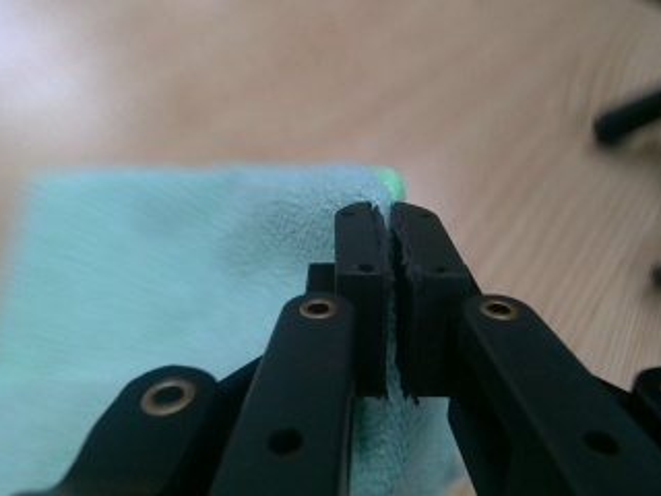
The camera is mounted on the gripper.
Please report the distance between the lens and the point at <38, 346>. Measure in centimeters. 17.1cm
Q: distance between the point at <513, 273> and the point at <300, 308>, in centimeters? 15.3cm
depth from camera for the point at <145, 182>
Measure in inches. 8.3in
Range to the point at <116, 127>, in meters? 0.227m
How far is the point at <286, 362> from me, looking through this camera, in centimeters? 6.5cm
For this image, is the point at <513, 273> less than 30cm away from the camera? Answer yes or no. Yes
